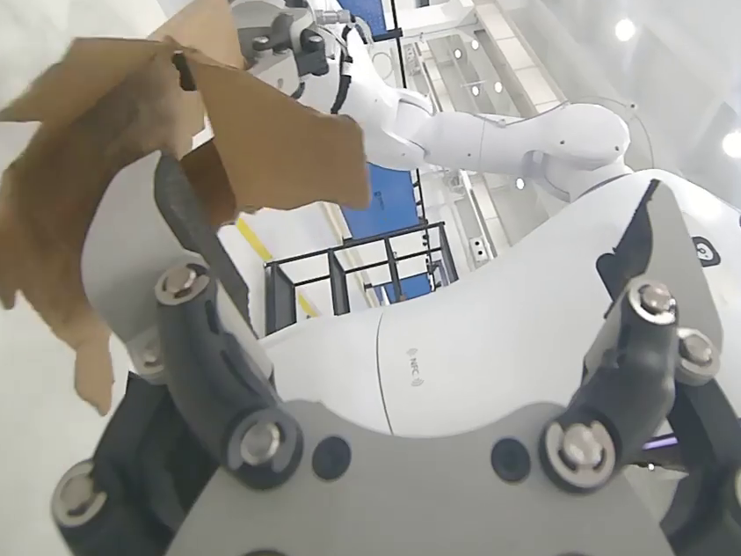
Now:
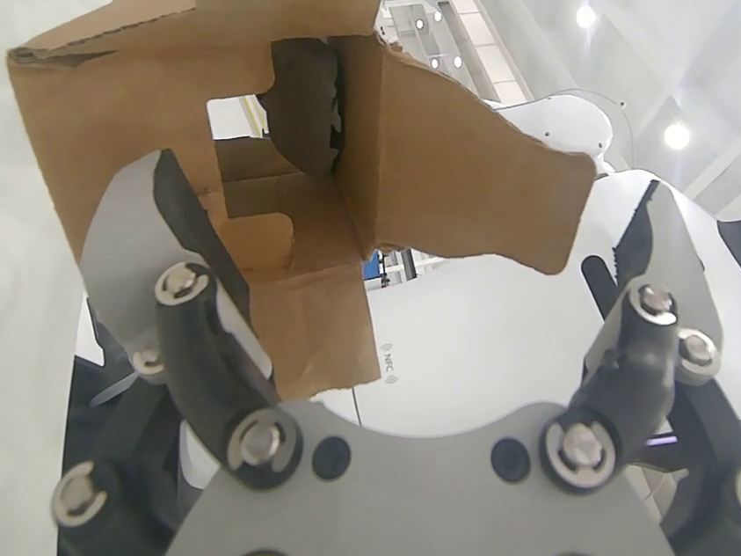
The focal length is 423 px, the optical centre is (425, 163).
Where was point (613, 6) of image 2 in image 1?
[655, 17]
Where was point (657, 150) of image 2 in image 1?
[715, 160]
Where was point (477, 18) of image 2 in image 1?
[514, 41]
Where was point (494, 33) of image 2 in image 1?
[532, 55]
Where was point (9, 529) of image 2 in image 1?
hidden
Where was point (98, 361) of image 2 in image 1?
hidden
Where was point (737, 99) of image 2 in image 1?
out of view
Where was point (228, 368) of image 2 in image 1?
on the gripper
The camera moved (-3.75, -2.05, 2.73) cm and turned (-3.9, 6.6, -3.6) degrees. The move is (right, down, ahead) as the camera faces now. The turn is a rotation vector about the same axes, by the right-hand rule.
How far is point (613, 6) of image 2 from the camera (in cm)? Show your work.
Match in image 1: (655, 17)
Lens distortion: small
With the camera's turn undone = (655, 17) rotated by (3.9, -6.6, 3.6) degrees = (609, 6)
Shift in x = 609 - 613 = -4 px, too small to triangulate
Depth by eye ≈ 477.7 cm
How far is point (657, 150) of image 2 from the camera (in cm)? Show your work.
Match in image 1: (715, 160)
Lens distortion: too large to triangulate
Depth by eye ≈ 477.1 cm
